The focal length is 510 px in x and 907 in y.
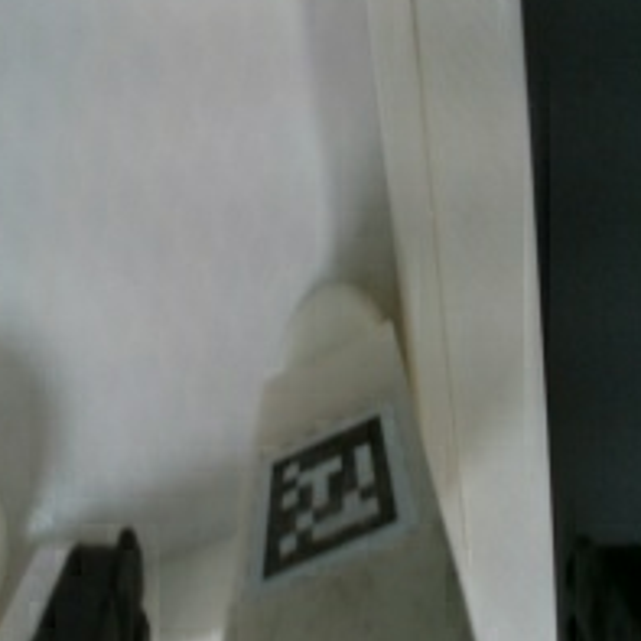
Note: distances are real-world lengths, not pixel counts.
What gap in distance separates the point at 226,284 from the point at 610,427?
11.1cm

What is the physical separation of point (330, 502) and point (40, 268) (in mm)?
98

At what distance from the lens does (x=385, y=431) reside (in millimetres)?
88

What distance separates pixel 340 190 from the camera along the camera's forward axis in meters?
0.135

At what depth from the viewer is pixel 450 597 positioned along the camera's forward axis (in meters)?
0.061

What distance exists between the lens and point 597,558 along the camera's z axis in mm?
78

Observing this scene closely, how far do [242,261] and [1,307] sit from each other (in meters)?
0.065

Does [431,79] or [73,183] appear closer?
[431,79]

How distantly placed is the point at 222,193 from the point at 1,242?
0.059m

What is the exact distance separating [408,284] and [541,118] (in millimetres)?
50

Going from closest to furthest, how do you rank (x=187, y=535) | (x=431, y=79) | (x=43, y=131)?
(x=431, y=79)
(x=43, y=131)
(x=187, y=535)

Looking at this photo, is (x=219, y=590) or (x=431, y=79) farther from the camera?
(x=219, y=590)

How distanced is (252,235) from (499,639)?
0.279 feet

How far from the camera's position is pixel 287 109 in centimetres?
13.1

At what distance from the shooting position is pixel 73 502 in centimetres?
15.0

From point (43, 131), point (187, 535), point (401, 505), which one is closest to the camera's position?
point (401, 505)

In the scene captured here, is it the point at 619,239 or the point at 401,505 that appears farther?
the point at 619,239

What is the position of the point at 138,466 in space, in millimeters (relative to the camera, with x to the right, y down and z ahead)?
(-52, 24, 148)

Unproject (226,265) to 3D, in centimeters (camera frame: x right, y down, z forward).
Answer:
(-2.5, -0.8, 13.8)

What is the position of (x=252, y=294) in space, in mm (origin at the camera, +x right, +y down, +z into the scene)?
(-19, -4, 139)

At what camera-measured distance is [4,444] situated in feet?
0.480

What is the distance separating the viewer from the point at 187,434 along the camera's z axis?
0.480 feet

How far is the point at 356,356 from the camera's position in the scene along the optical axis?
0.362 ft
